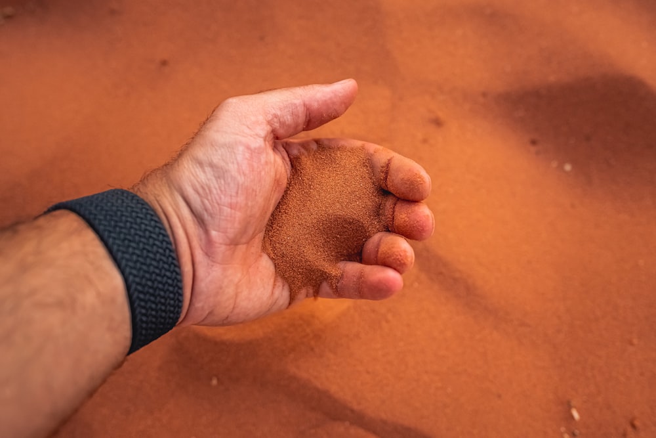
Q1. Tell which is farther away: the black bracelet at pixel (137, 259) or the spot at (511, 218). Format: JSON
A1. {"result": "spot at (511, 218)"}

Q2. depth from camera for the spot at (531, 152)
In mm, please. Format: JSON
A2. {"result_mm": 387}

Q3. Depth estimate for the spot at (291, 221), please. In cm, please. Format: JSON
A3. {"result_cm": 30.1}

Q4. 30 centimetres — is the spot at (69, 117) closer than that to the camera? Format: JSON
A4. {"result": false}

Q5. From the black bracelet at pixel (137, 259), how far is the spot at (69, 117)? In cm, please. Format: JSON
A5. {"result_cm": 17.2}

